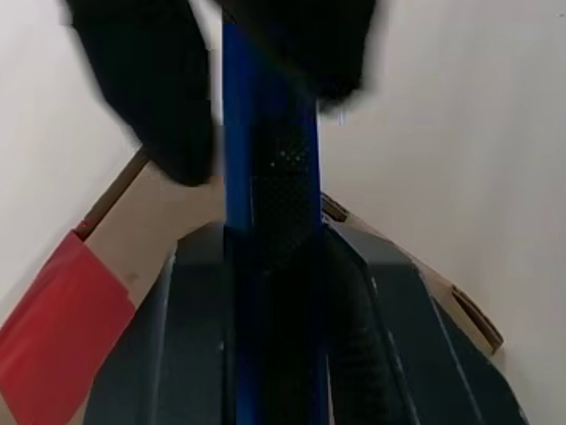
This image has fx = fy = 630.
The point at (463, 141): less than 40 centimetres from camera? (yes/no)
Yes

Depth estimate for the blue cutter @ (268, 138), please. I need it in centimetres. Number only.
9.5

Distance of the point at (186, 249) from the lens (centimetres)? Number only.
8.4

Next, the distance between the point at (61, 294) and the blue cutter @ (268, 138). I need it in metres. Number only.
0.112

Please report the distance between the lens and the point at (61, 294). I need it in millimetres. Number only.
181

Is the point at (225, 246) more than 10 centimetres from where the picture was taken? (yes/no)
No

